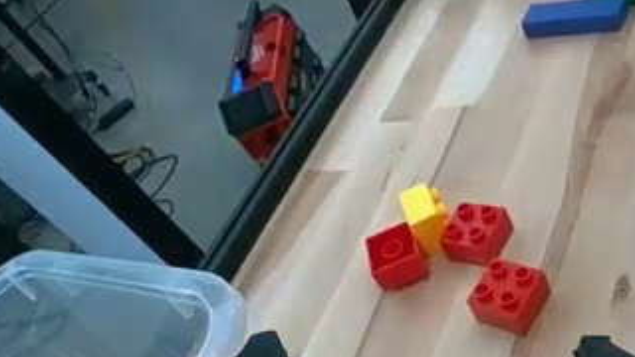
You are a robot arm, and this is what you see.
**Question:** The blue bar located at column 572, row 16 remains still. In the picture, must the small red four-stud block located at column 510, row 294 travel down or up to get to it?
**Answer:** up

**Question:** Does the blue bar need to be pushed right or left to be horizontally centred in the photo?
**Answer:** left

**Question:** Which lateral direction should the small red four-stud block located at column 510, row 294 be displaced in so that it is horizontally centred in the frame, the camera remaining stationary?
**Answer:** left

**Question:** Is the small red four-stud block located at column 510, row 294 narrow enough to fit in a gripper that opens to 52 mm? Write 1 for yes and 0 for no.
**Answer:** 1

